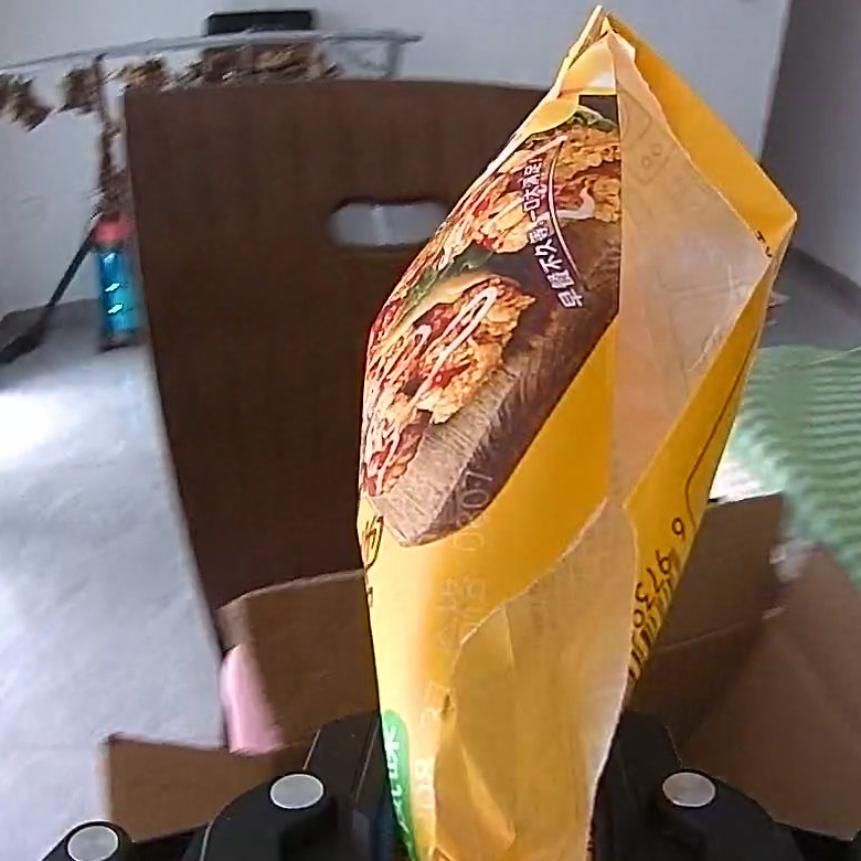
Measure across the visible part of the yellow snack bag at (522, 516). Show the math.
Physical size: about 4.3 cm
Endpoints: (359, 470), (684, 563)
Size in the image = sqrt((684 - 359)^2 + (563 - 470)^2) = 338 px
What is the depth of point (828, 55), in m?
3.035
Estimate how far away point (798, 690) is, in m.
0.358
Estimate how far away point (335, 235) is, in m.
0.452
